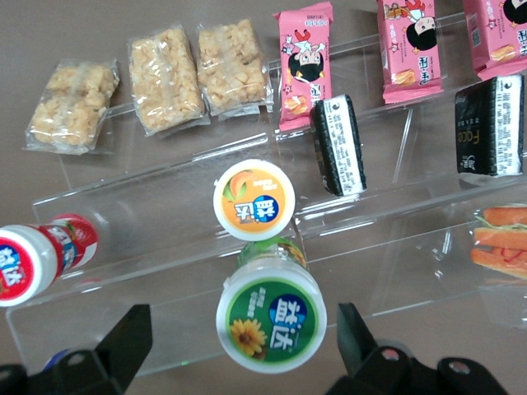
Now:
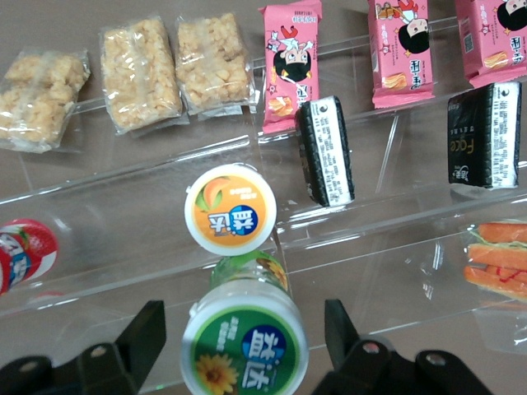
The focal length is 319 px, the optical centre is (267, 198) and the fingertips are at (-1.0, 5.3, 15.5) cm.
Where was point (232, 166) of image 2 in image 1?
[254, 161]
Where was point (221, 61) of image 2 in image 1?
[239, 64]
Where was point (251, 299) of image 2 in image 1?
[276, 272]
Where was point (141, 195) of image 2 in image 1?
[170, 190]
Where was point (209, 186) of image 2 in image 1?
[235, 179]
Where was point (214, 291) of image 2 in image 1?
[243, 268]
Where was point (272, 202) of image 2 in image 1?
[291, 192]
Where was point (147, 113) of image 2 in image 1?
[173, 115]
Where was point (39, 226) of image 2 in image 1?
[81, 220]
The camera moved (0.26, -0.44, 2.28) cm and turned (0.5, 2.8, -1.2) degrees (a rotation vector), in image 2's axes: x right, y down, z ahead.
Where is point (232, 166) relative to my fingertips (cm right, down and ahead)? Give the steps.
In image 1: (254, 161)
Lens distortion: small
Corrected for the turn = (254, 161) rotated by (-0.5, -2.8, 1.2) degrees = (239, 163)
Parallax in x = 239 - 232 = 7 px, too small to triangulate
Depth by eye ≈ 18.6 cm
Right of the camera = (x - centre x) · depth / focal length = (232 - 267) · 18.6 / 319 = -2.0 cm
Down from the camera = (y - centre y) · depth / focal length = (166 - 198) · 18.6 / 319 = -1.9 cm
From the fingertips = (right, down, depth) - fingertips = (-2.0, -1.9, 18.6) - (-1.0, 5.3, 15.5) = (-1.0, -7.2, 3.1) cm
Between the fingers? no
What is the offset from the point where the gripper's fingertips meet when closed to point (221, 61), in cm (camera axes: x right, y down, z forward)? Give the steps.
In image 1: (239, 64)
Lens distortion: small
Corrected for the turn = (239, 64) rotated by (-0.5, -2.8, 1.2) degrees = (226, 66)
Parallax in x = 226 - 221 = 5 px, too small to triangulate
Depth by eye ≈ 30.2 cm
Right of the camera = (x - centre x) · depth / focal length = (221 - 267) · 30.2 / 319 = -4.4 cm
Down from the camera = (y - centre y) · depth / focal length = (61 - 198) · 30.2 / 319 = -13.0 cm
From the fingertips = (right, down, depth) - fingertips = (-4.4, -13.0, 30.2) - (-1.0, 5.3, 15.5) = (-3.4, -18.3, 14.7) cm
Between the fingers? no
